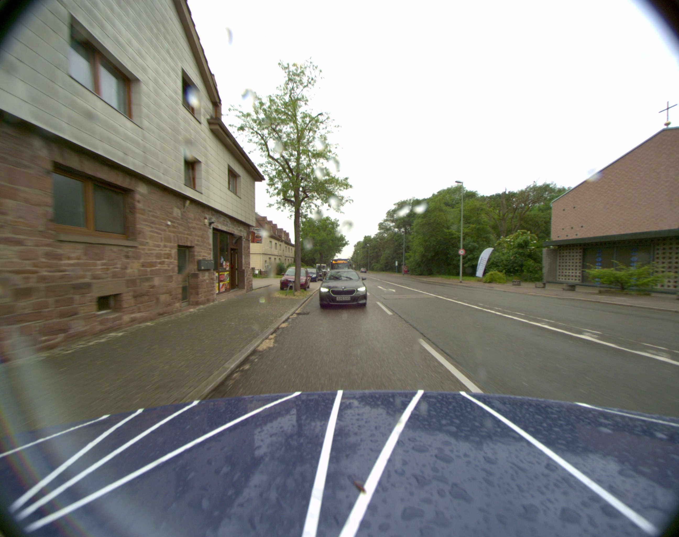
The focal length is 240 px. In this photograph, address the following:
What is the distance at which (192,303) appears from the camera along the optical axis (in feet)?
26.9

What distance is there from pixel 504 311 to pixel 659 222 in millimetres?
22003

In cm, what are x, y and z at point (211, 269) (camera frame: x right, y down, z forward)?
(-493, -7, 909)

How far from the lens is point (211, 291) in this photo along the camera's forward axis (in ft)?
30.0

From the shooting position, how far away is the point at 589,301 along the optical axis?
1143 centimetres

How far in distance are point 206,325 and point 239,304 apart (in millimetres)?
3620

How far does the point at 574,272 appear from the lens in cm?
2133

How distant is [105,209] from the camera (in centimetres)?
526

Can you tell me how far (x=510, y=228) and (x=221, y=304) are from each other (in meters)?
47.3

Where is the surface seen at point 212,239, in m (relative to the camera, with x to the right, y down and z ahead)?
(-5.31, -1.30, 9.91)

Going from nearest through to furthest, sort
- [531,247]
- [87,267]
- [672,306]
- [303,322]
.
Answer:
[87,267]
[303,322]
[672,306]
[531,247]

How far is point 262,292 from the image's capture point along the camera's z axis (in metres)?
14.2

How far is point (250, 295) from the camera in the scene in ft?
42.1

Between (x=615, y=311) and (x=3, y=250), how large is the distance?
16534 millimetres

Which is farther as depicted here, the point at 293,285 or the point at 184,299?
the point at 293,285

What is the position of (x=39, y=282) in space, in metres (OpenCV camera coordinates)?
(-4.89, 0.18, 3.86)

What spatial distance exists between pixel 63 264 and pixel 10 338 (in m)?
1.32

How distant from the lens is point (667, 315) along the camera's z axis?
834 centimetres

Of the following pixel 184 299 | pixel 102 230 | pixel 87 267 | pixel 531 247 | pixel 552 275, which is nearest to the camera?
pixel 87 267

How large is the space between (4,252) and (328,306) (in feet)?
23.4

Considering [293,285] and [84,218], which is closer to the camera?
[84,218]

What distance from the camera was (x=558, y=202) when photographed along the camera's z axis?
2670 centimetres

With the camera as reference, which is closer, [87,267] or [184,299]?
[87,267]
